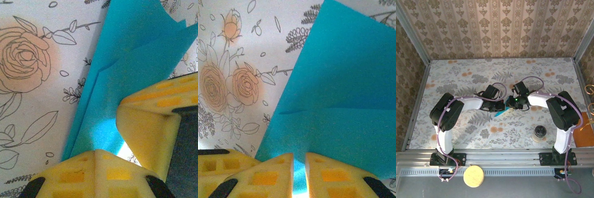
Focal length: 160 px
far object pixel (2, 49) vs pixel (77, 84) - pixel (77, 84)
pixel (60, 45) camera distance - 7 centimetres
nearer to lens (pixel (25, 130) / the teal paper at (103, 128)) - pixel (25, 130)
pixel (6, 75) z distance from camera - 6 centimetres
